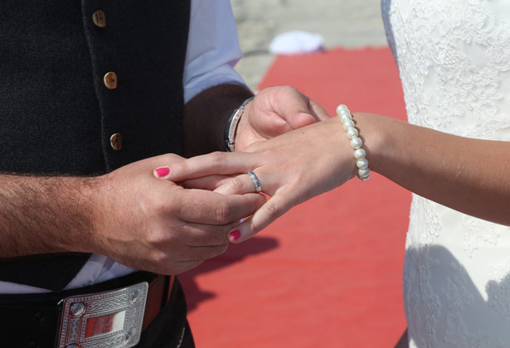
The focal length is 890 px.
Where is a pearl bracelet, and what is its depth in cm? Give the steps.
Position in the image: (354, 142)
Edge pixels: (342, 104), (367, 179)
Span in the image = √((367 - 342)² + (179 - 104)²) = 79 px
True span ≈ 5.9 cm
Distance from the camera = focal length × true span / span in the image = 890 × 5.9 / 79 = 66.5 cm
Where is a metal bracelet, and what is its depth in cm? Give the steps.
Position in the image: (234, 126)
Edge pixels: (226, 151), (250, 97)
Span in the image = √((250 - 226)² + (151 - 97)²) = 59 px
True span ≈ 5.3 cm
Distance from the camera = focal length × true span / span in the image = 890 × 5.3 / 59 = 79.9 cm
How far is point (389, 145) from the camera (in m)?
0.671
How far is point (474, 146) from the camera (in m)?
0.689
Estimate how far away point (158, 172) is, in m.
0.655
